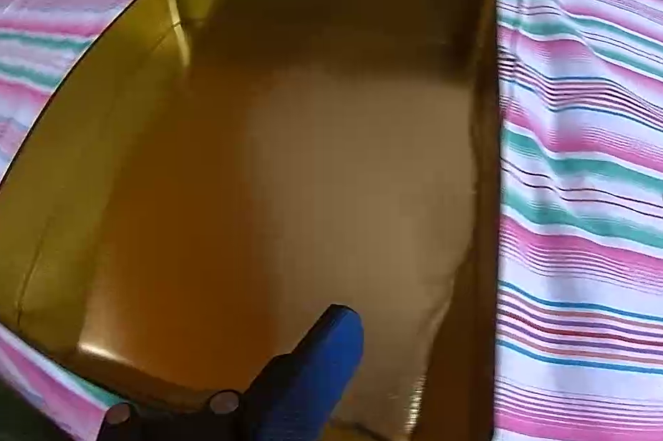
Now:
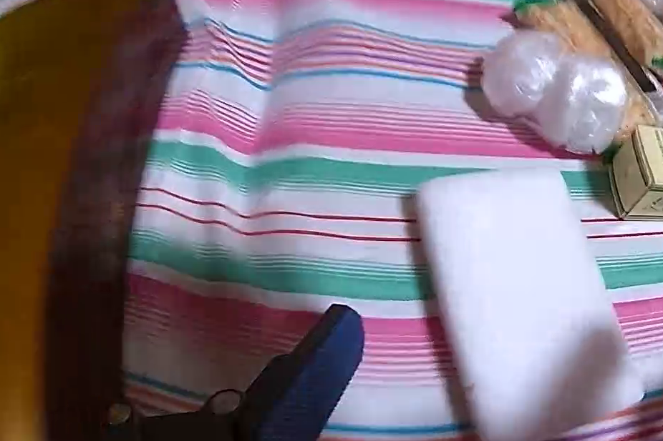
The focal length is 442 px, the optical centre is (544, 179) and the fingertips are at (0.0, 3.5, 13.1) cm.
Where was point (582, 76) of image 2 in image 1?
out of view
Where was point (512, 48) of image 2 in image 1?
out of view
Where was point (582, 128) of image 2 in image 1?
out of view
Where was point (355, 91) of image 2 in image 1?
[625, 128]
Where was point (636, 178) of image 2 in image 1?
out of view
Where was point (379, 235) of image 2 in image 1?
[655, 214]
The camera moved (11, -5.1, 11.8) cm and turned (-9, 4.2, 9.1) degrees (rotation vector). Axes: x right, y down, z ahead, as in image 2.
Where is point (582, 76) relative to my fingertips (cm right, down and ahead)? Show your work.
Match in image 1: out of view, so can't triangulate
Depth ≈ 18.1 cm
Right of the camera = (x - centre x) · depth / focal length = (582 - 544) · 18.1 / 442 = 1.6 cm
Down from the camera = (y - centre y) · depth / focal length = (76 - 179) · 18.1 / 442 = -4.2 cm
From the fingertips = (right, down, depth) - fingertips = (1.6, -4.2, 18.1) - (0.0, 3.5, 13.1) = (1.6, -7.7, 5.0) cm
If I closed now, would that point be between the fingertips? no
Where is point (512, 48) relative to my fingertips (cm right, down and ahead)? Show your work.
Match in image 1: out of view, so can't triangulate
Depth ≈ 19.0 cm
Right of the camera ≈ -1.4 cm
Down from the camera ≈ -5.8 cm
From the fingertips = (right, down, depth) - fingertips = (-1.4, -5.8, 19.0) - (0.0, 3.5, 13.1) = (-1.4, -9.3, 5.9) cm
If I closed now, would that point be between the fingertips? no
